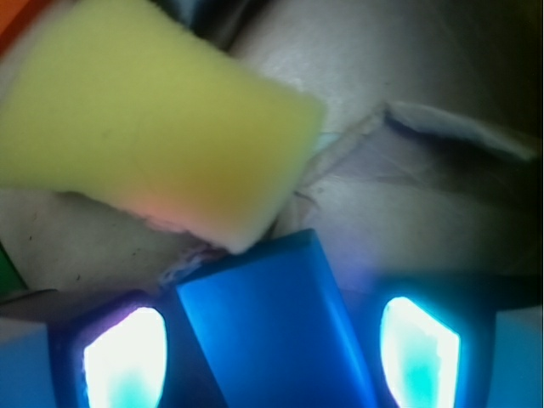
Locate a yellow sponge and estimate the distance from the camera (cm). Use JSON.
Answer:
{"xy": [153, 118], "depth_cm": 4.4}

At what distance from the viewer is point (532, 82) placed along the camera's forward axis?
0.223 ft

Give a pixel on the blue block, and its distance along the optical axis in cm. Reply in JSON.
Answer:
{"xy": [272, 332], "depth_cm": 5.2}

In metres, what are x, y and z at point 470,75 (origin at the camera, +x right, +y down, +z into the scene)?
(0.056, -0.035, 0.068)

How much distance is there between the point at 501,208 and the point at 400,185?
0.03 metres

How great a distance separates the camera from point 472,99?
0.225 feet

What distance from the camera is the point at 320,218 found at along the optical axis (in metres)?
0.07

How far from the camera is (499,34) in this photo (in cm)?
6.7

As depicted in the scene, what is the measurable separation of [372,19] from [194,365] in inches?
4.01

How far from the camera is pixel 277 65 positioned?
68mm

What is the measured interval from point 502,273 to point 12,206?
0.14m

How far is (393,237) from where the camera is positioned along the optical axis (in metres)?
0.07

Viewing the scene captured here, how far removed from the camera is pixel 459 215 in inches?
2.79

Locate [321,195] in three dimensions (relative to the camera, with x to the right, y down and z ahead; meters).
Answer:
(0.016, -0.003, 0.070)

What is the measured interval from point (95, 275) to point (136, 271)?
0.038 ft

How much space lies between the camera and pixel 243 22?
0.07 meters
